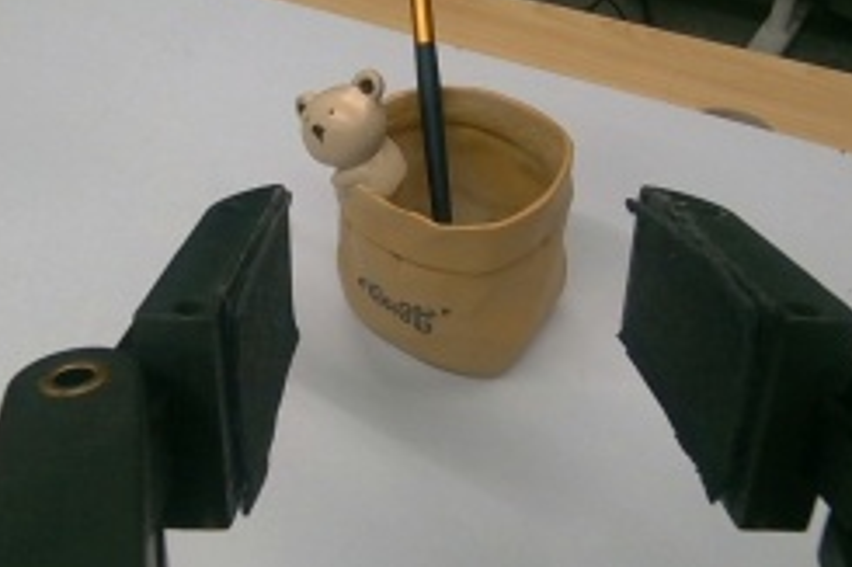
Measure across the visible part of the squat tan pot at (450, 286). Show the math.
True span ≈ 9.5 cm
Edges: (404, 348), (518, 101)
Apparent span = √((518 - 404)² + (348 - 101)²) = 272 px
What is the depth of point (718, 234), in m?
0.088
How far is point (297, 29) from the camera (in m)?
0.463
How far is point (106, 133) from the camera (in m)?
0.403
